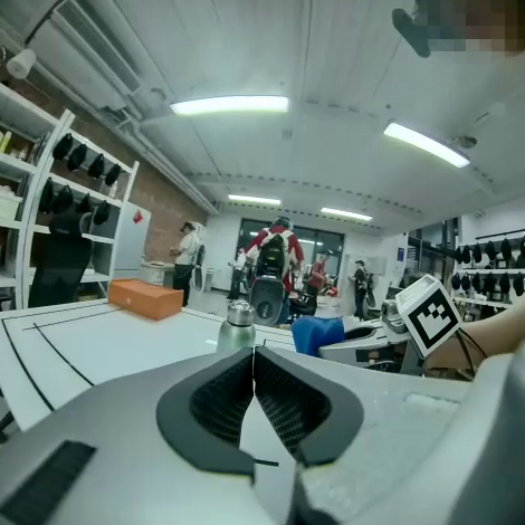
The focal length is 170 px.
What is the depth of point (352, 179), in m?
2.782
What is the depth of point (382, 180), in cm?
249.7
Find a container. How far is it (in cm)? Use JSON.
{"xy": [237, 326], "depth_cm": 30.8}
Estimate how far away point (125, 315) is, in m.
0.436
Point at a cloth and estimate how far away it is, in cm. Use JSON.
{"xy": [316, 335], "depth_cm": 22.8}
